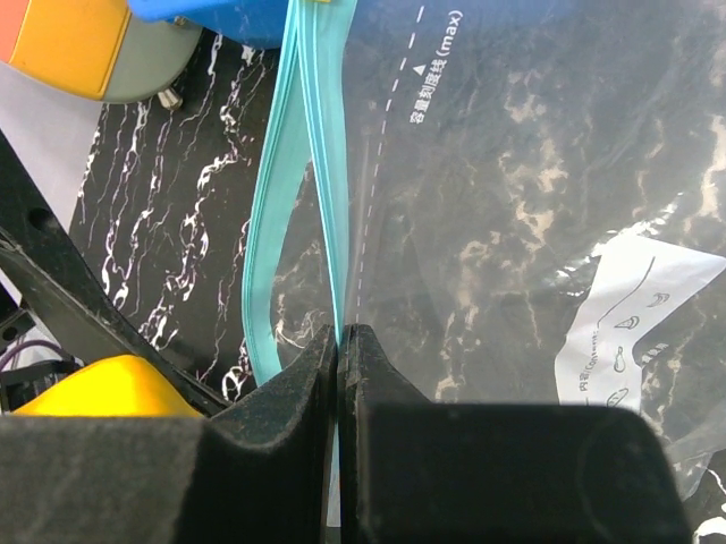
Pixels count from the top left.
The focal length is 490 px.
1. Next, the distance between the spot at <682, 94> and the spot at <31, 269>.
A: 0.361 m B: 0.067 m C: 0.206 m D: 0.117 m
A
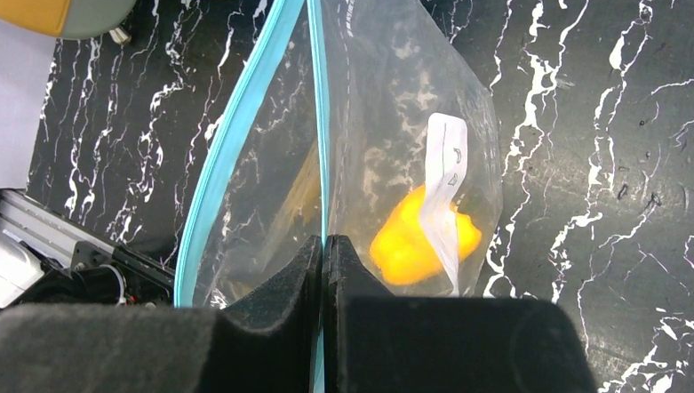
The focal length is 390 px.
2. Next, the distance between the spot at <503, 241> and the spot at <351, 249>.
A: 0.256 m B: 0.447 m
A
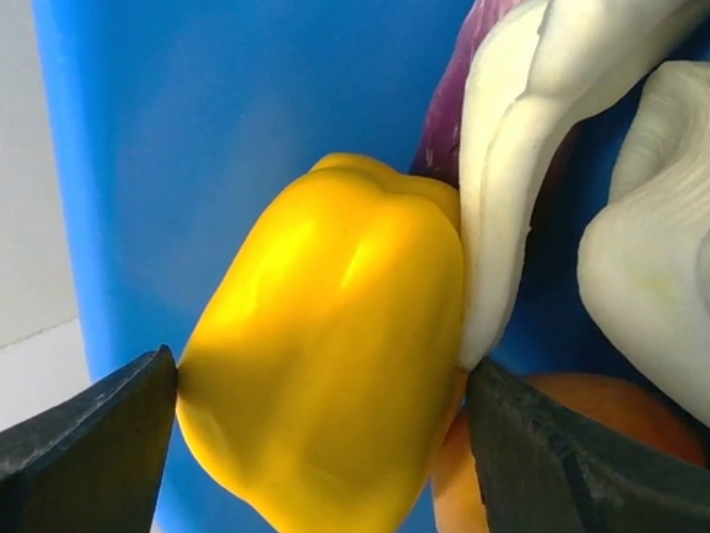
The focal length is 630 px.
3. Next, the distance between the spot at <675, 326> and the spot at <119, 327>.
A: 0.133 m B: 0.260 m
A
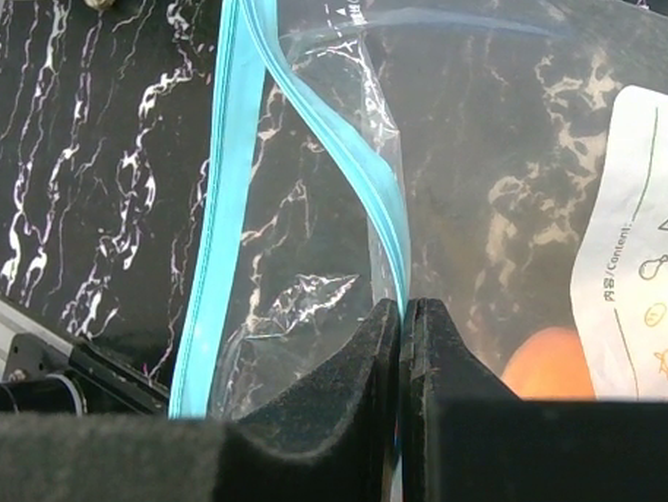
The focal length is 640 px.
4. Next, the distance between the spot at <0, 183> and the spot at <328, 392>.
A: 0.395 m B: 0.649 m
B
